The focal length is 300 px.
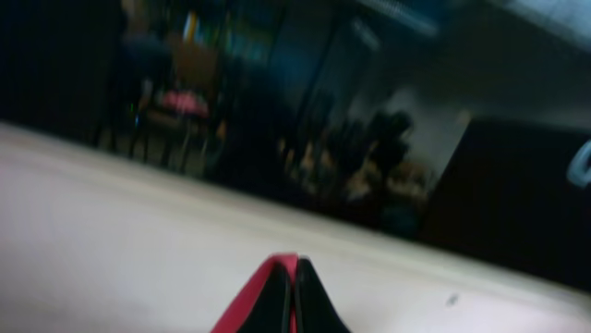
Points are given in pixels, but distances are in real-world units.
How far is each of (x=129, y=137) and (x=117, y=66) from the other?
104 mm

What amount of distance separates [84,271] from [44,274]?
2.20 inches

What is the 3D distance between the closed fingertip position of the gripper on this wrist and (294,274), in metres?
0.015

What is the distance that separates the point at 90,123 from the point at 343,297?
19.24 inches

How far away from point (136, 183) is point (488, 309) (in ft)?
2.164

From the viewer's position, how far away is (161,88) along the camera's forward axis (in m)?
0.448

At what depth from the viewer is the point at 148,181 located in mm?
435

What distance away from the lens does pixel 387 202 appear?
1.773 feet

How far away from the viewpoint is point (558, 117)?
53.3 cm

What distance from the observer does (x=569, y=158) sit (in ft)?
1.834

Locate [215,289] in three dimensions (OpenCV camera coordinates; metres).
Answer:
(-0.131, 0.200, 0.488)

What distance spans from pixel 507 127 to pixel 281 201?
16.59 inches

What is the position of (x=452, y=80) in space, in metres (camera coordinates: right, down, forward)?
(0.259, -0.145, 0.494)

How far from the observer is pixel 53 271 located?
1.471ft

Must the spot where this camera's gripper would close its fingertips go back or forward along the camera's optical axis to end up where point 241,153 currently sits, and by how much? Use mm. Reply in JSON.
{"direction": "forward", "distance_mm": 391}

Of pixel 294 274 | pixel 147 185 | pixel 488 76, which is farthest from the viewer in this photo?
pixel 488 76

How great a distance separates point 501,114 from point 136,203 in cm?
61.5

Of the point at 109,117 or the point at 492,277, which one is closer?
the point at 109,117

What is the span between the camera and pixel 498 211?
0.573 metres

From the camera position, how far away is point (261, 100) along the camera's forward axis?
1.545 feet

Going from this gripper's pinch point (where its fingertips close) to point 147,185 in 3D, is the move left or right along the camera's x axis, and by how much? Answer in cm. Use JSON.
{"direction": "left", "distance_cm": 21.4}

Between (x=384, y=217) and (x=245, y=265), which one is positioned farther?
(x=384, y=217)

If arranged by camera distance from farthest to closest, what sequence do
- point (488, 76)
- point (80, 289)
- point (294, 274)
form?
point (488, 76) > point (80, 289) > point (294, 274)

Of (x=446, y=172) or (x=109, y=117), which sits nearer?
(x=109, y=117)

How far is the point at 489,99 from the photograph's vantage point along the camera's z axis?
1.674 feet

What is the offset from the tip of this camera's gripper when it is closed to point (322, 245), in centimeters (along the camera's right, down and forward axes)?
(4.4, 9.3, 39.0)

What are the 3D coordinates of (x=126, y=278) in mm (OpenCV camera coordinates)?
(-266, 175, 465)
